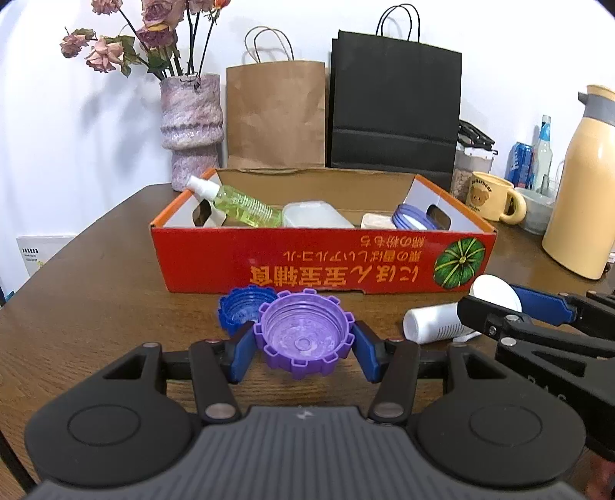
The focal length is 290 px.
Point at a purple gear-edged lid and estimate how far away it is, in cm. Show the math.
Position in the image: (303, 339)
Opposite edges: (259, 317), (350, 349)
Size in pixels = sqrt((350 - 259)**2 + (349 - 317)**2) = 96 px
Physical size ~ 5.0 cm
Distance = focal length * physical size / size in pixels = 290 * 5.0 / 96 = 15.1 cm
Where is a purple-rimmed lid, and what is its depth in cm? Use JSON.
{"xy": [413, 217], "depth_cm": 33.6}
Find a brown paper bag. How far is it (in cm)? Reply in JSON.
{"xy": [275, 115], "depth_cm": 52.2}
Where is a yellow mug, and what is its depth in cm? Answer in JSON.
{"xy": [488, 196], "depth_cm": 46.6}
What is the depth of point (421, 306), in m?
0.26
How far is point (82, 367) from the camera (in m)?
0.17
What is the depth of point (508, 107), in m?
0.54
